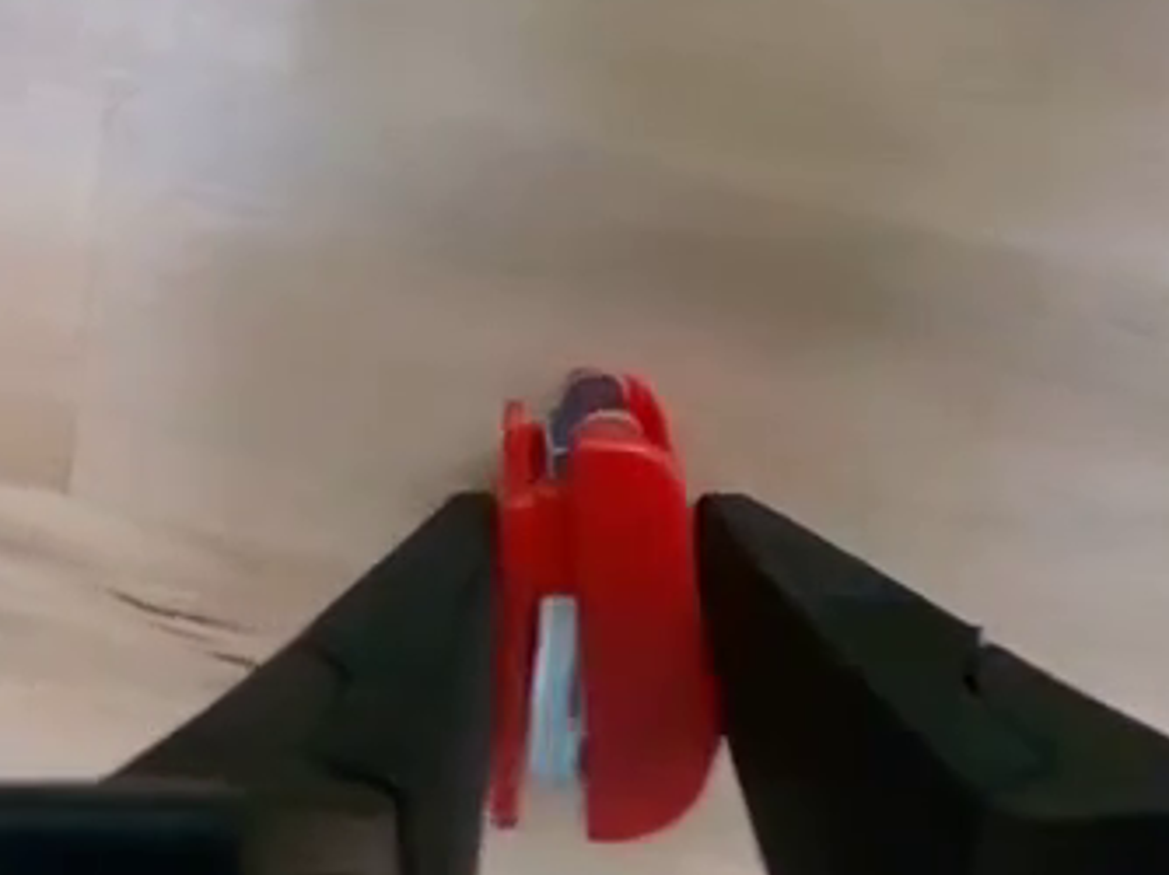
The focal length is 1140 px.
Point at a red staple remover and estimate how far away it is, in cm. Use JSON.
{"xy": [610, 719], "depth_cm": 9.4}
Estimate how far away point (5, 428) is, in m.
0.112
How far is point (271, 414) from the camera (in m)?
0.107
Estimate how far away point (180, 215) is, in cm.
10.2
